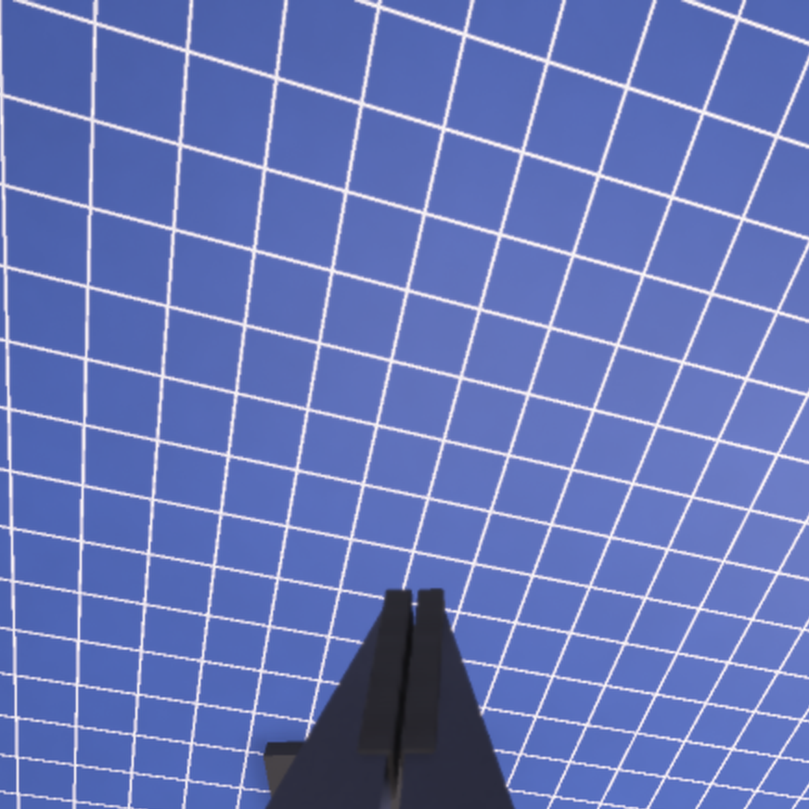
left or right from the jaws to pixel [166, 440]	left
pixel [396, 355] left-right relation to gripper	left
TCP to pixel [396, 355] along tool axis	0.11 m
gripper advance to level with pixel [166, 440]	0.10 m
